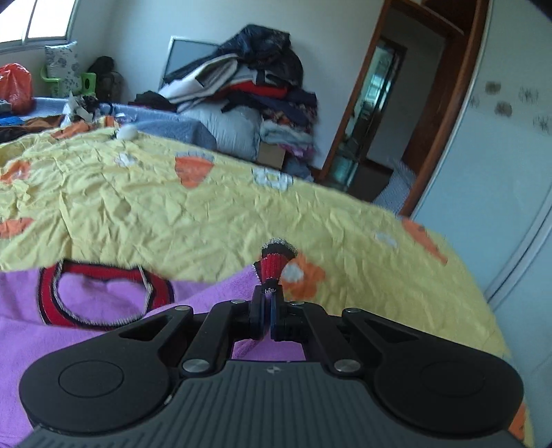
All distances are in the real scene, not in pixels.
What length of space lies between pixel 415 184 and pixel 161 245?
1.393m

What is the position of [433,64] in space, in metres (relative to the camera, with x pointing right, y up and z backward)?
(1.739, 1.835, -1.952)

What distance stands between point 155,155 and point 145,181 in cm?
13.3

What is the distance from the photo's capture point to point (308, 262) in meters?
0.383

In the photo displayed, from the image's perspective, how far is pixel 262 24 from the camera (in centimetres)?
168.8

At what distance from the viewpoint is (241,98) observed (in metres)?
1.675

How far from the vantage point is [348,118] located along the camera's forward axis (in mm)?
2109

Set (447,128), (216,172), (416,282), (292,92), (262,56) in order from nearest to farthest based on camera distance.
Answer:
(416,282) < (216,172) < (447,128) < (262,56) < (292,92)

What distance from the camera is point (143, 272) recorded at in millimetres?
266

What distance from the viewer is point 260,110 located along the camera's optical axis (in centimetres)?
176.1

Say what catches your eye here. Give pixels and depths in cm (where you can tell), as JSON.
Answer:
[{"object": "pale wardrobe door", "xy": [500, 172]}, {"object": "red bag", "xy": [14, 85]}, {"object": "yellow bedspread", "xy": [207, 213], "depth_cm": 41.6}]

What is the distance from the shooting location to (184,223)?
376 millimetres

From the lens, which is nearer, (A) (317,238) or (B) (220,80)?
(A) (317,238)

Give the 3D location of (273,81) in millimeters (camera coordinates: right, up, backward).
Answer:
(-5, 1044, -1562)

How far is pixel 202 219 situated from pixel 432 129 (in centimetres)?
229.0

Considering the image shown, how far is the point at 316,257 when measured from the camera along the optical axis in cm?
39.9

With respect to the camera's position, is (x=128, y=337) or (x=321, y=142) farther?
(x=321, y=142)

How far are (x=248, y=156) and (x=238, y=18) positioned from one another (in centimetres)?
134.0
